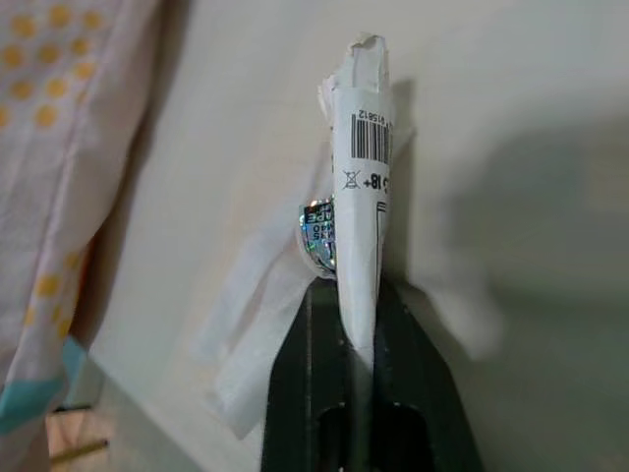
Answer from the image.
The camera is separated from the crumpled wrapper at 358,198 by 0.08 m.
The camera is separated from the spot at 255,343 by 0.11 m.
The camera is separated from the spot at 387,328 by 0.07 m.
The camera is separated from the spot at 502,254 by 0.08 m.
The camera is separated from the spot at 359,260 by 0.08 m.
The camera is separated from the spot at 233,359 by 0.11 m.
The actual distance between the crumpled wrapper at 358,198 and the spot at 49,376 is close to 0.20 m.
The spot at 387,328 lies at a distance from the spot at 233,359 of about 0.05 m.
